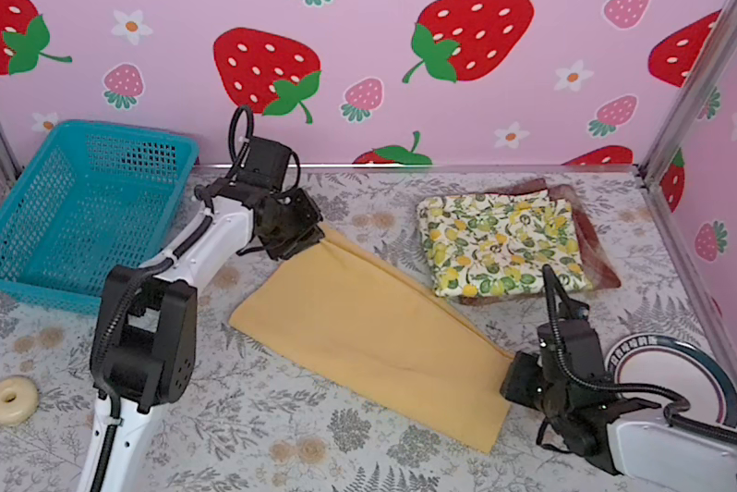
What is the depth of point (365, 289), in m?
1.049
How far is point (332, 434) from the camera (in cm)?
92.4
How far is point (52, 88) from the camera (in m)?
1.123
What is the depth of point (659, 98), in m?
1.164
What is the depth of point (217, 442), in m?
0.915
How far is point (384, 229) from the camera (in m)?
1.162
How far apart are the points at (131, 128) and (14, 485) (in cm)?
61.1
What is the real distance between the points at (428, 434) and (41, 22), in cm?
84.0
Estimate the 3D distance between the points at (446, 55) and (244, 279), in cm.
49.1
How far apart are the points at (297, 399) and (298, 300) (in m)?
0.151
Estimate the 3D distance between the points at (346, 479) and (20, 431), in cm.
44.9
